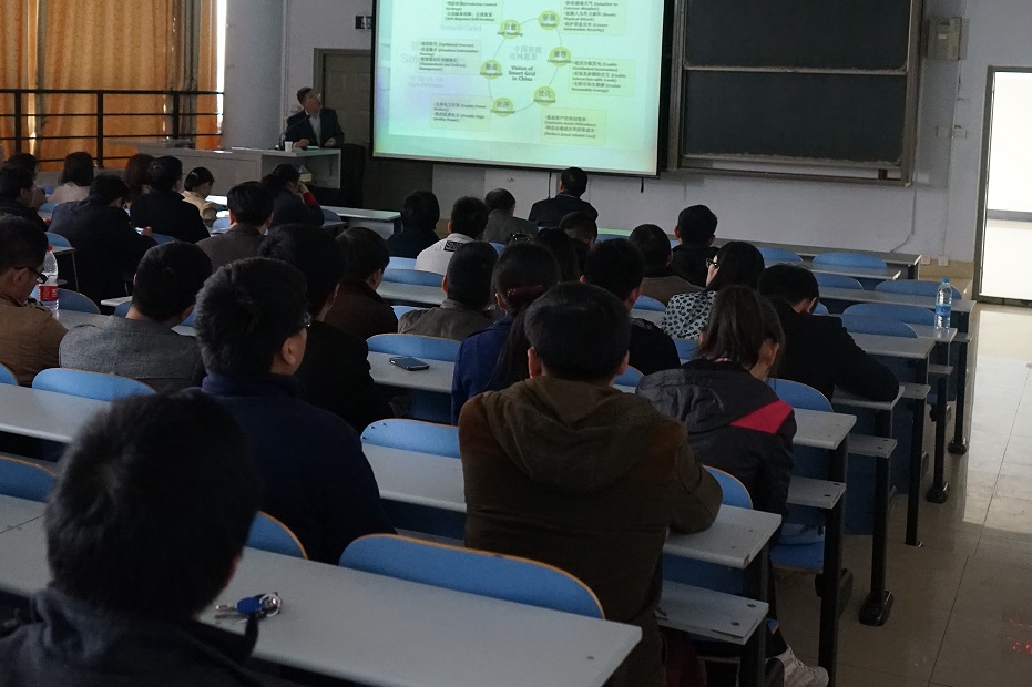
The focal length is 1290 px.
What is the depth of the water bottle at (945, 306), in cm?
601.3
